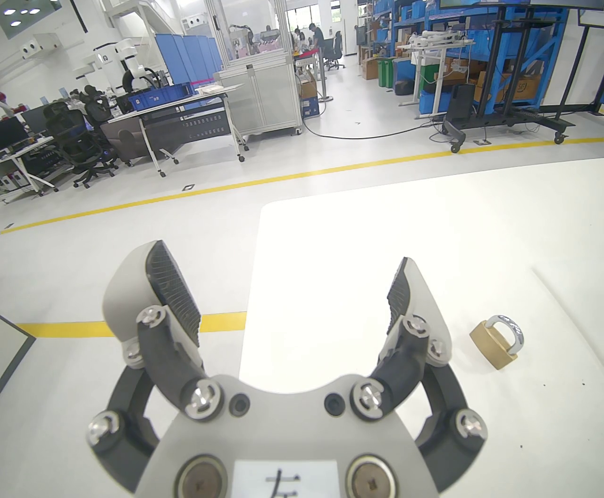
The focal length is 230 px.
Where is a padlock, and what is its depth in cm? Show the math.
Location: (495, 347)
Opposite edges: (486, 320), (514, 359)
Apparent span = sqrt((514 - 486)^2 + (359 - 320)^2) = 48 px
Actual span: about 4.5 cm
Depth = focal length * actual span / apparent span = 230 * 4.5 / 48 = 21.6 cm
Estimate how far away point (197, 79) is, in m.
4.288
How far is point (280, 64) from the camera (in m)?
2.502
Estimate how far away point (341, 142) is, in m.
2.601
